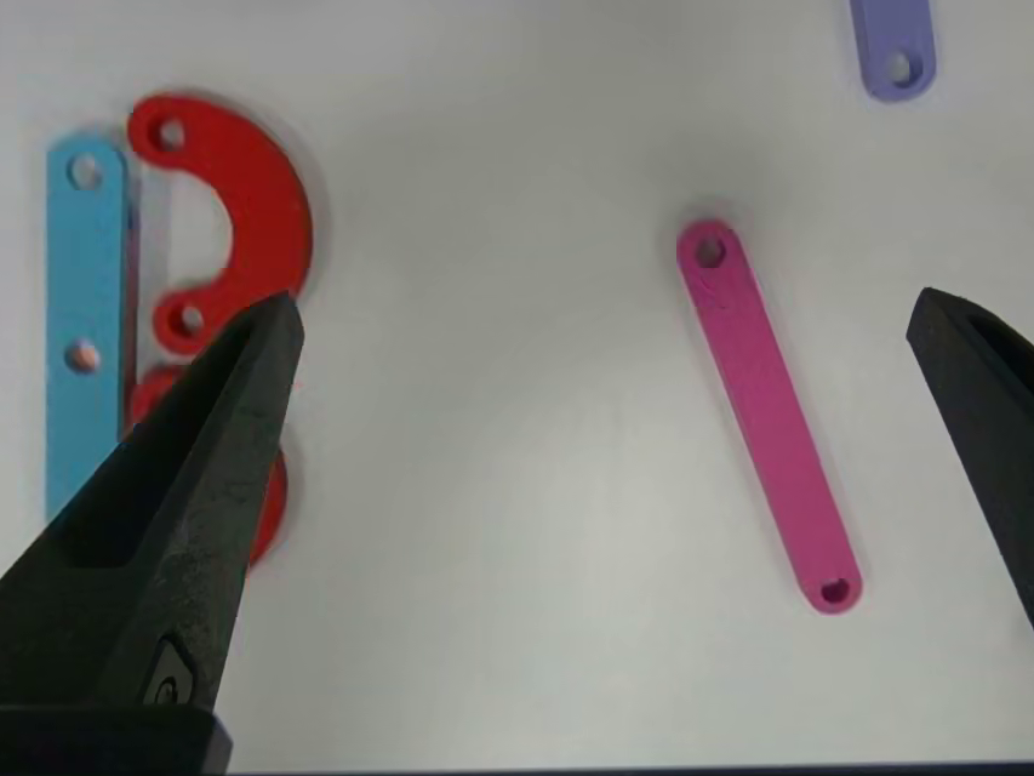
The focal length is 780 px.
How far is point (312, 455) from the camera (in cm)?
23.5
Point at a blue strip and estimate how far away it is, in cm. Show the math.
Pixel: (81, 318)
Edge pixels: (45, 325), (124, 326)
Apparent size = √((124 - 45)² + (326 - 325)²) = 79 px
Physical size ≈ 2.1 cm
Distance from the camera = focal length · physical size / apparent size = 780 · 2.1 / 79 = 20.7 cm
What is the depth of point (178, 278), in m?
0.222
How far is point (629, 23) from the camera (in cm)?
21.2
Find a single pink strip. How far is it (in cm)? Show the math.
Pixel: (767, 416)
Edge pixels: (697, 221), (843, 611)
Apparent size = √((843 - 697)² + (611 - 221)²) = 416 px
Physical size ≈ 13.0 cm
Distance from the camera = focal length · physical size / apparent size = 780 · 13.0 / 416 = 24.4 cm
